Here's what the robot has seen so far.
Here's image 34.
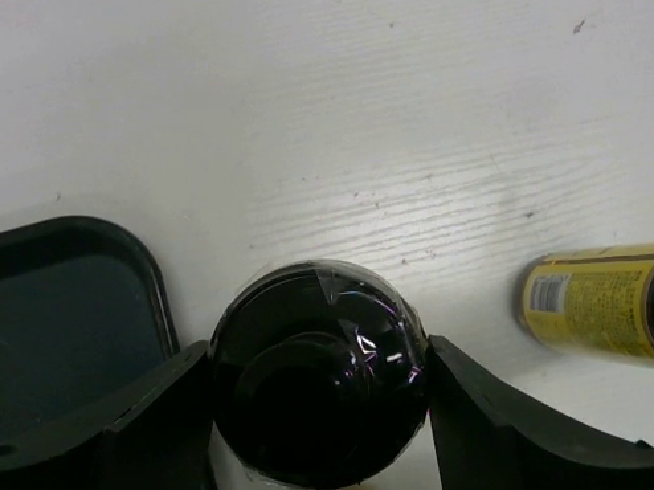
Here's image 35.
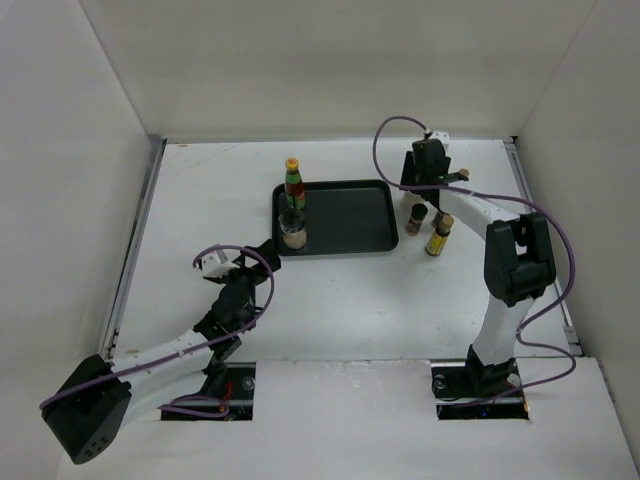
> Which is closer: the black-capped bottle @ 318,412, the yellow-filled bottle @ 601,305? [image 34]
The black-capped bottle
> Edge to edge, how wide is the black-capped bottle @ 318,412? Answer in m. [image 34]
0.052 meters
